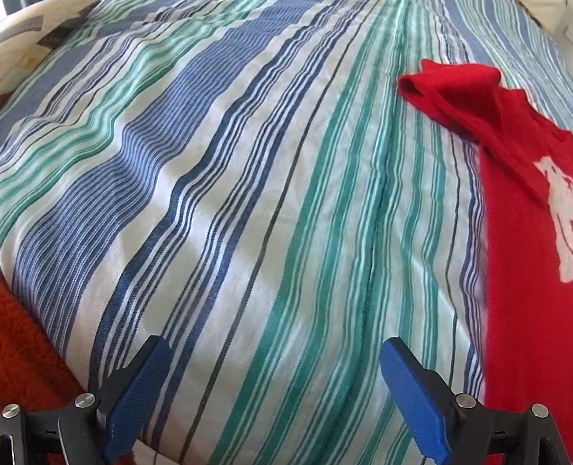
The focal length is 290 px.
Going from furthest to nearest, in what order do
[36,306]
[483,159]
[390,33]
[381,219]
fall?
[390,33] > [483,159] > [381,219] > [36,306]

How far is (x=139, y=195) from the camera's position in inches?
5.91

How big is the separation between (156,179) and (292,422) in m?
0.15

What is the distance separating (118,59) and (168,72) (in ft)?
0.25

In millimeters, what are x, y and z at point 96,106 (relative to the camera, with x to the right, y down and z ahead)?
(-152, -108, 189)

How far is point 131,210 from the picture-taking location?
14.2cm

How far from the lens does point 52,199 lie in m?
0.13

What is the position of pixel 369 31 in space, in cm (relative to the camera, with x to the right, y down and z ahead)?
(10.9, -26.1, 30.4)

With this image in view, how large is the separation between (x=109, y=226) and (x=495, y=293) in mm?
238

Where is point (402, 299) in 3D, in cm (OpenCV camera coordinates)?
(6.3, 3.5, 14.8)

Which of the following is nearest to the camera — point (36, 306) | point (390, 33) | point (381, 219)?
point (36, 306)

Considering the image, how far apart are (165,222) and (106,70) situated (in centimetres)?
20.1

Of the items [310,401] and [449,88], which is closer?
[310,401]

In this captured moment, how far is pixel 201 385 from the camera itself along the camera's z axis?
0.355ft

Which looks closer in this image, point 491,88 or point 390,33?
point 491,88

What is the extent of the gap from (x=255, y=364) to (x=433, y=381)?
0.241ft

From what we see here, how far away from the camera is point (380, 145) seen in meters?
0.20

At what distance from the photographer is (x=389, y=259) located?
0.521 ft

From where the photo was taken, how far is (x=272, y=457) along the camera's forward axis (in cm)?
10.2

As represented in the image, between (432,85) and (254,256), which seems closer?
(254,256)

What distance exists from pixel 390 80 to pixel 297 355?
0.861 ft

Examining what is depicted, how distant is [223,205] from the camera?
6.12 inches

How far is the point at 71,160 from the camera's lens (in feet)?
0.50
